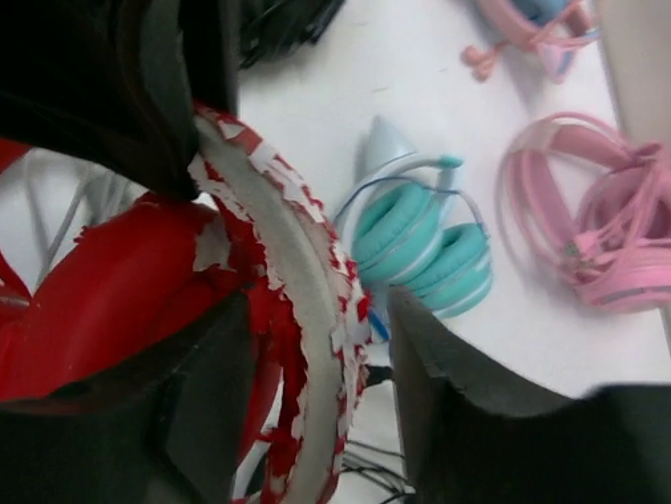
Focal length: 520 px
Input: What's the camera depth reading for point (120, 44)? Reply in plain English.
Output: Relative to the camera, point (120, 44) sits at a depth of 0.081 m.
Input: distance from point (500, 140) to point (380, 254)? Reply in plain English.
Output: The vector from point (500, 140) to point (380, 254) has a length of 0.229 m.
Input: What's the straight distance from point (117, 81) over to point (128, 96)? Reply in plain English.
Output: A straight line from point (117, 81) to point (128, 96) would be 0.003 m long.
